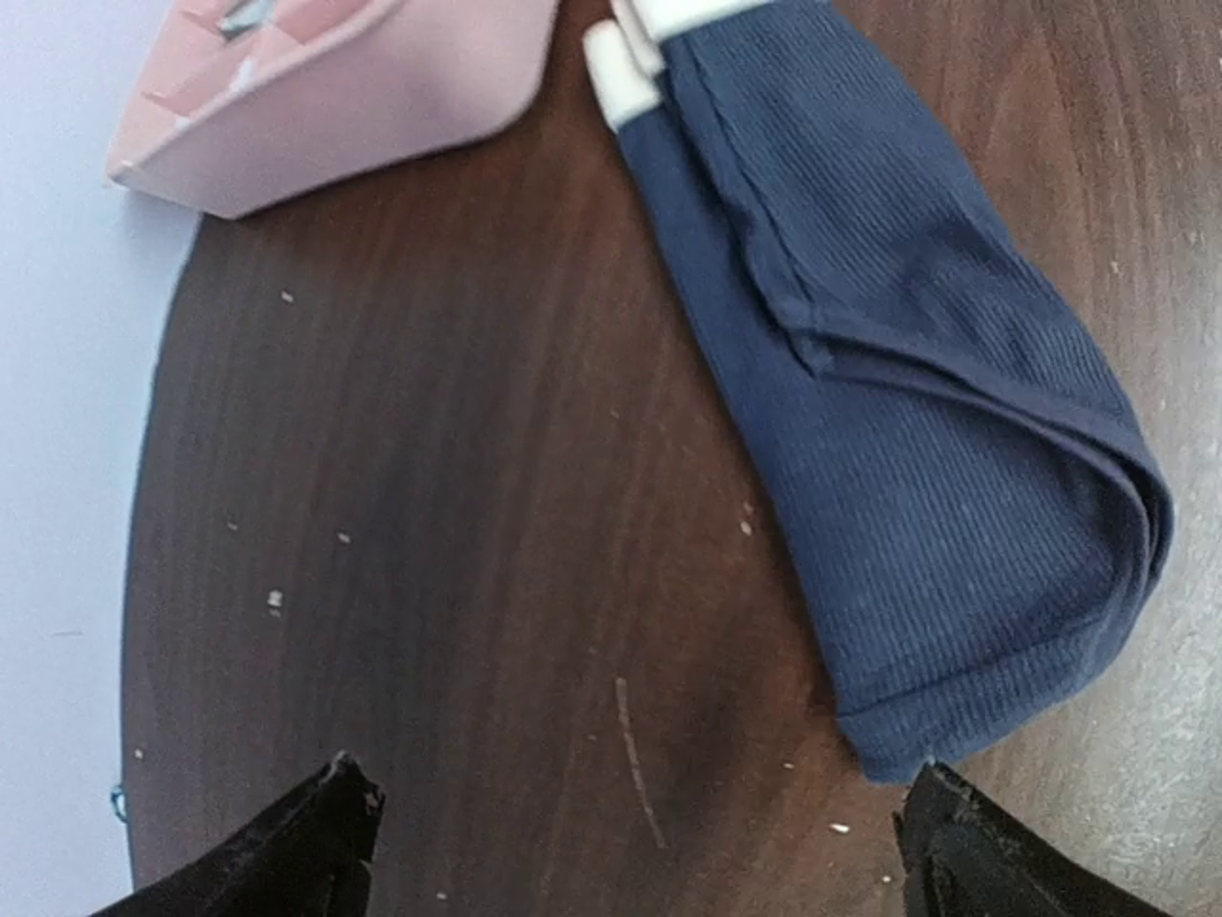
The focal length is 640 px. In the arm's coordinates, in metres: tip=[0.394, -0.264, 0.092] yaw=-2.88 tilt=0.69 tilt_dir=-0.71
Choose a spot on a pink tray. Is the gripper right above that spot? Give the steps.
Pink tray: pixel (333, 90)
Where the gripper would land: (759, 705)
Gap right in the picture ≈ -0.117 m
Gap up in the picture ≈ 0.194 m
Picture right, in the arm's axes = (cos(yaw), sin(yaw)) = (cos(-2.88), sin(-2.88)) = (-0.966, -0.259)
Picture up, in the arm's axes = (-sin(yaw), cos(yaw)) = (0.259, -0.966)
Move = gap right × picture right + gap up × picture up = -0.117 × (-0.966, -0.259) + 0.194 × (0.259, -0.966) = (0.163, -0.157) m
New position = tip + move = (0.394, -0.264) + (0.163, -0.157) = (0.557, -0.421) m
Length of the move = √(0.163² + (-0.157)²) = 0.226 m
Lined up (within 0.02 m)? 0.226 ≥ 0.02, so no
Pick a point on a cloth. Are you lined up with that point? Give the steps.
Cloth: pixel (948, 449)
Where the gripper would land: (759, 705)
Gap right in the picture ≈ 0.051 m
Gap up in the picture ≈ 0.066 m
Picture right, in the arm's axes = (cos(yaw), sin(yaw)) = (cos(-2.88), sin(-2.88)) = (-0.966, -0.259)
Picture up, in the arm's axes = (-sin(yaw), cos(yaw)) = (0.259, -0.966)
Move = gap right × picture right + gap up × picture up = 0.051 × (-0.966, -0.259) + 0.066 × (0.259, -0.966) = (-0.032, -0.077) m
New position = tip + move = (0.394, -0.264) + (-0.032, -0.077) = (0.362, -0.341) m
Length of the move = √((-0.032)² + (-0.077)²) = 0.083 m
Lined up (within 0.02 m)? 0.083 ≥ 0.02, so no
